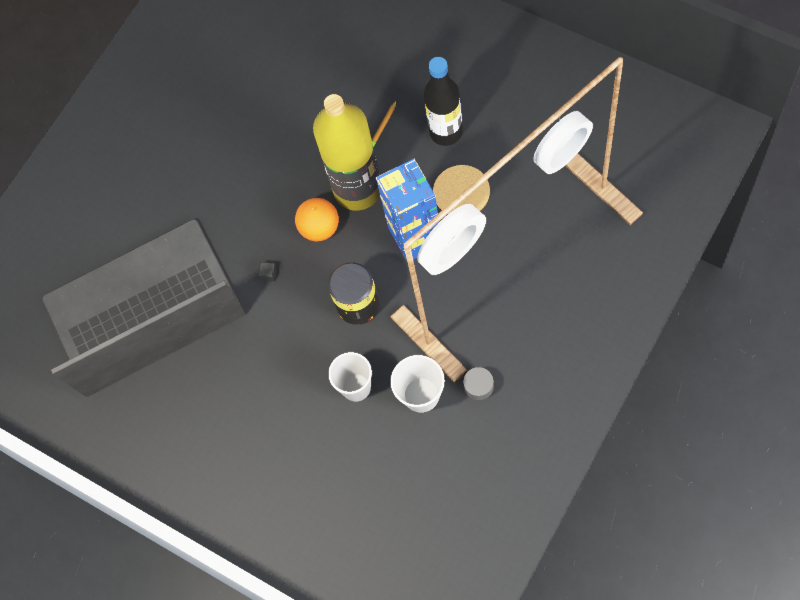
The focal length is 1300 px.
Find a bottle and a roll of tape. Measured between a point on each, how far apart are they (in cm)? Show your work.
Bottle: at (347, 153), depth ≈ 209.3 cm
Roll of tape: at (442, 243), depth ≈ 181.1 cm
Gap across the image ≈ 21.2 cm
Depth gap = 209.3 − 181.1 = 28.2 cm
Total distance = √(gap across the image² + depth gap²) = √(21.2² + 28.2²) = 35.3 cm
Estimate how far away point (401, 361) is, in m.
2.11
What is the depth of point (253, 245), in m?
2.29
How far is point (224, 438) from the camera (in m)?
2.18
